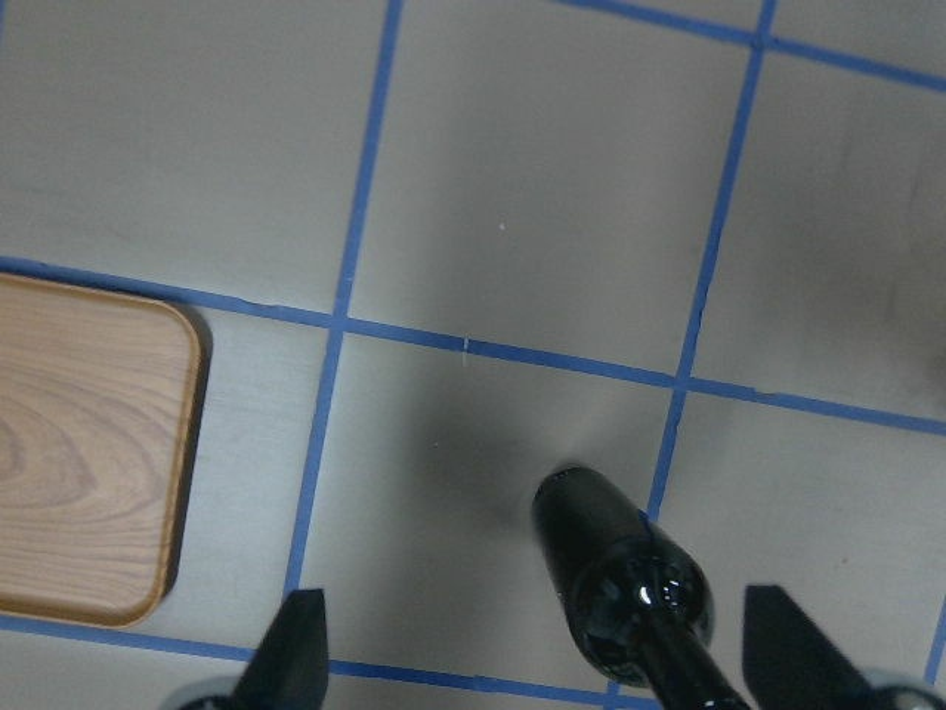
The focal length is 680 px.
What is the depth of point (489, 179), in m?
0.458
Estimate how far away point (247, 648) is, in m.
0.477
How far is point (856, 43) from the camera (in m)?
0.468
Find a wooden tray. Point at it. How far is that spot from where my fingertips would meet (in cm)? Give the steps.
Where the fingertips would meet: at (530, 603), depth: about 16.0 cm
Wooden tray: at (104, 369), depth: about 44.9 cm
Ahead = object depth - fingertip depth = 44.9 - 16.0 = 28.9 cm
Right of the fingertips: about -25.9 cm
Down from the fingertips: about -4.8 cm
Distance = sqrt(ahead^2 + right^2 + down^2) = sqrt(28.9^2 + (-25.9)^2 + (-4.8)^2) = 39.1 cm
